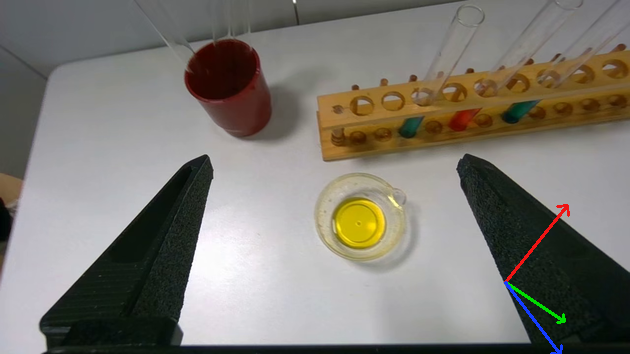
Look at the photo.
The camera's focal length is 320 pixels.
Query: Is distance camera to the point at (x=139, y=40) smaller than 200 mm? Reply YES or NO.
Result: NO
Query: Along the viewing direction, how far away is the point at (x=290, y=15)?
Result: approximately 460 mm
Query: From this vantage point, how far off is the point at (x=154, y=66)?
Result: approximately 471 mm
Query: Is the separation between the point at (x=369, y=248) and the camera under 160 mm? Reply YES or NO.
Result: NO
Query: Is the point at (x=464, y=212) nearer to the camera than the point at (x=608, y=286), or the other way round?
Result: the point at (x=608, y=286)
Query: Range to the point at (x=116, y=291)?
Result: approximately 66 mm
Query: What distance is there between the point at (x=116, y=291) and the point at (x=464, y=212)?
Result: approximately 353 mm
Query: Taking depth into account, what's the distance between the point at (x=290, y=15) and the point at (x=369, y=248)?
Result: approximately 345 mm
